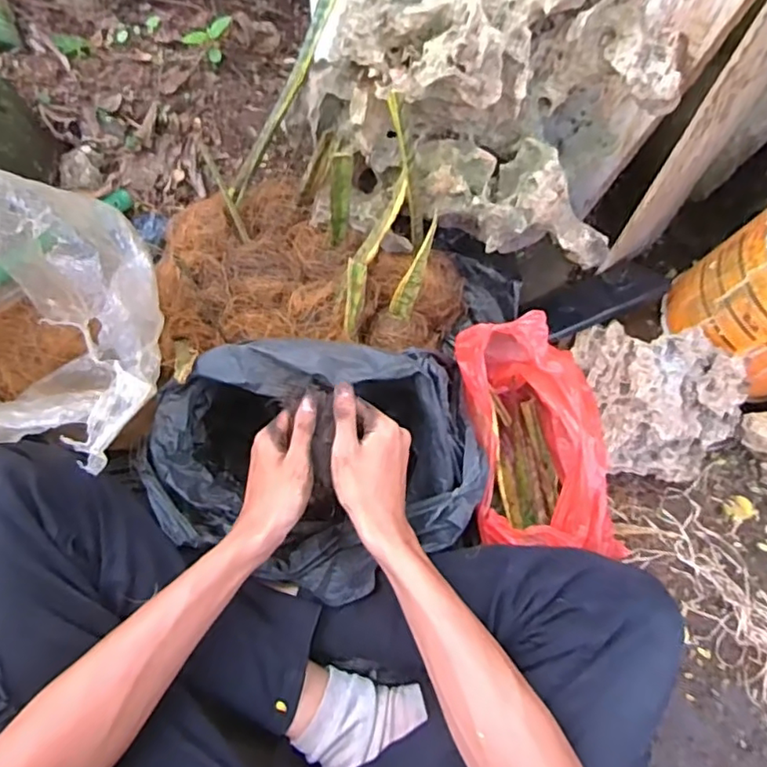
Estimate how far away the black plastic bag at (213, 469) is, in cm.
59.2
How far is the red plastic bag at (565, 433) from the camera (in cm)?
60.4
